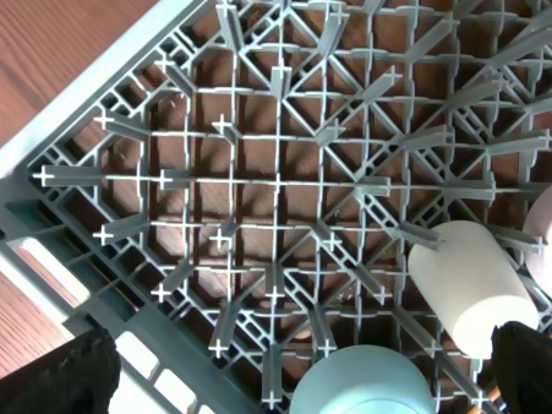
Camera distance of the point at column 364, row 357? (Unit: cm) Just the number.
30.4

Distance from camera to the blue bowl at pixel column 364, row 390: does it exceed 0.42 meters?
no

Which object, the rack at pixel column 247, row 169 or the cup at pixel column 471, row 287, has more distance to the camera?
rack

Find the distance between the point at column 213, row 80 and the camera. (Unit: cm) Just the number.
34.2

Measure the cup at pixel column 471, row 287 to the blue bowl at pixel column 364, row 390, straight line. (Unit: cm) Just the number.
10.4

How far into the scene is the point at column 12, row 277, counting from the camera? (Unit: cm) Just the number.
26.1

